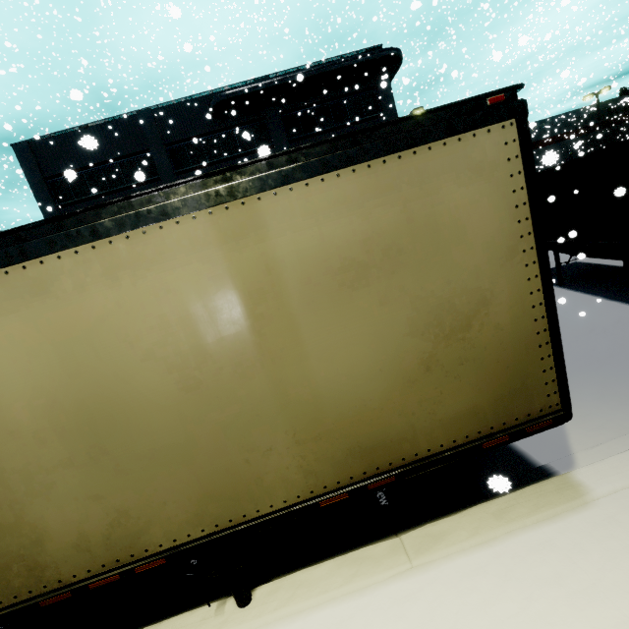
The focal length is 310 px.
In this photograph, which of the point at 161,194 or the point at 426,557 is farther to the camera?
the point at 426,557

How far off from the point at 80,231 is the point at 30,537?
243cm

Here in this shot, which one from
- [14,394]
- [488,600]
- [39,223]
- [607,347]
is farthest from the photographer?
[607,347]

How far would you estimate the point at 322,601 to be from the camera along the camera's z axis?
2875 mm

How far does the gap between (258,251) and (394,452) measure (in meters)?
2.04

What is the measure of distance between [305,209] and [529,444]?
438cm

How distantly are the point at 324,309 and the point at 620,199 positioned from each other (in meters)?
8.60

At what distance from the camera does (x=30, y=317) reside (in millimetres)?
2225

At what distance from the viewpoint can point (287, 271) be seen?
7.79ft

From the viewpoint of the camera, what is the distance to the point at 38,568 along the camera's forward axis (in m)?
2.53

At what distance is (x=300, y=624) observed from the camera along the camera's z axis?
2.76 metres

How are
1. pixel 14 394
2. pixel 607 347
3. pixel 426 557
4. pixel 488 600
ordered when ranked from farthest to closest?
pixel 607 347 > pixel 426 557 > pixel 488 600 > pixel 14 394

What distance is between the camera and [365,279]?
245 cm

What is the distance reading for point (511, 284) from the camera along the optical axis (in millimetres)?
2598

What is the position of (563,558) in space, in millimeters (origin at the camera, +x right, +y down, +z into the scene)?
(2090, 2049, 2639)

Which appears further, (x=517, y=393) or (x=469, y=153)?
(x=517, y=393)

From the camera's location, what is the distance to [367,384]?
2596 millimetres

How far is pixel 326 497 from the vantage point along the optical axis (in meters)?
2.69

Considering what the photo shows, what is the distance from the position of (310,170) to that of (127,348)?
1.87 meters

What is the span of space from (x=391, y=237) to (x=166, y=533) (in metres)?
3.02

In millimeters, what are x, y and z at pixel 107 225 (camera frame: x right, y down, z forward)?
(-1429, -614, 2172)

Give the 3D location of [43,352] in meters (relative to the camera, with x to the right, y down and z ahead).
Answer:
(-1.96, 0.27, 2.27)

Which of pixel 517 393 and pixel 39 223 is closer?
pixel 39 223
